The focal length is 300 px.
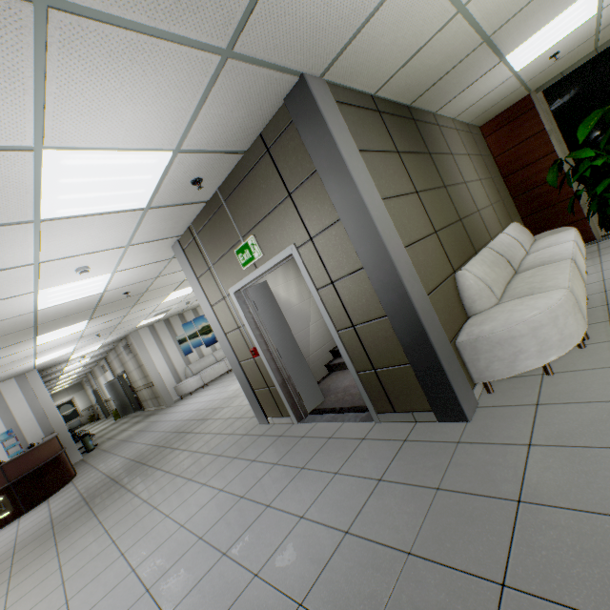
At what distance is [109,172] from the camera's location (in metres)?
2.59

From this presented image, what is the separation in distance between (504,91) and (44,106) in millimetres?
6670

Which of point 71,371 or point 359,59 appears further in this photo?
point 71,371

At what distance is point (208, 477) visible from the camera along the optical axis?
409cm

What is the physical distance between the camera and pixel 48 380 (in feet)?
46.9

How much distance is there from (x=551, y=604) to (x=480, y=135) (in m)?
7.98

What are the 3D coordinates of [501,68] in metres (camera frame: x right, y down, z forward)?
(2.80, -3.37, 4.34)

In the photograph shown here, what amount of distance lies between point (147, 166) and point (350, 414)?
351cm

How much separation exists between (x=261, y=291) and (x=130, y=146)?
255cm

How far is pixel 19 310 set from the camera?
4562mm

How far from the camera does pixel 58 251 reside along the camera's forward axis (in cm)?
345

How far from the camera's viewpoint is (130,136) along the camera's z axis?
91.6 inches

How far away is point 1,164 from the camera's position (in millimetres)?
2031

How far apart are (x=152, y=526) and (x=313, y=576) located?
2523mm

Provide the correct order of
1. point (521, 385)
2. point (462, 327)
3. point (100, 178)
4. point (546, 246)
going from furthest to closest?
point (546, 246), point (462, 327), point (521, 385), point (100, 178)

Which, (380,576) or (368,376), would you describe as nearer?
(380,576)

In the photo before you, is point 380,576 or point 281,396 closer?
point 380,576

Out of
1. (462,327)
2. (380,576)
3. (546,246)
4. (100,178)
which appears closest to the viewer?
(380,576)

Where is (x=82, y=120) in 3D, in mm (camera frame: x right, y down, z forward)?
(-1461, -1211, 2002)

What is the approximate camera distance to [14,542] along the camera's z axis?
5195 mm

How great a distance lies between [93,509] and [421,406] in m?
5.50

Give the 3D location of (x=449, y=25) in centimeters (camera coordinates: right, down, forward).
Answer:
(135, -261, 285)

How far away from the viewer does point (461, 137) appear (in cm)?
558
